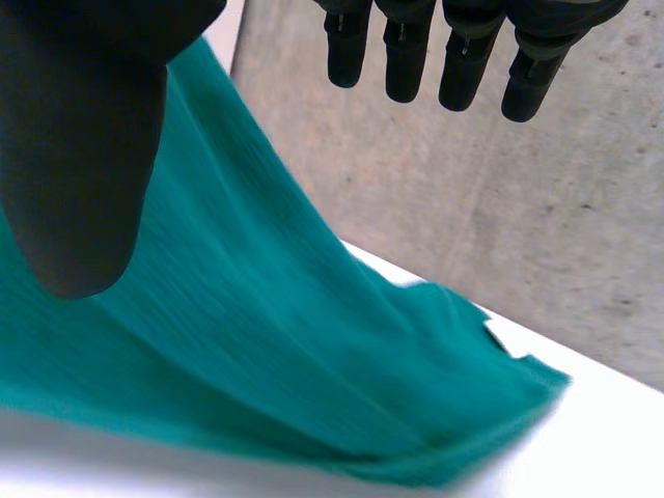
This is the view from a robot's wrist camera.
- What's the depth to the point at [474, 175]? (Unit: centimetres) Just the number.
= 56.5
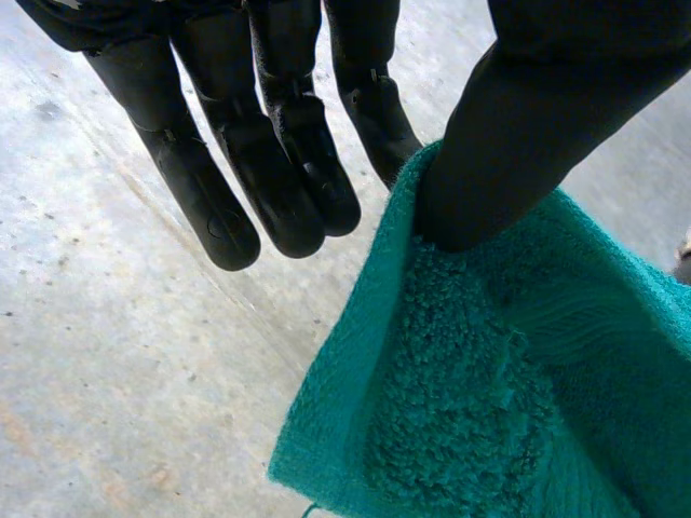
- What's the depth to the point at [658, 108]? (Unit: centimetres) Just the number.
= 111.1
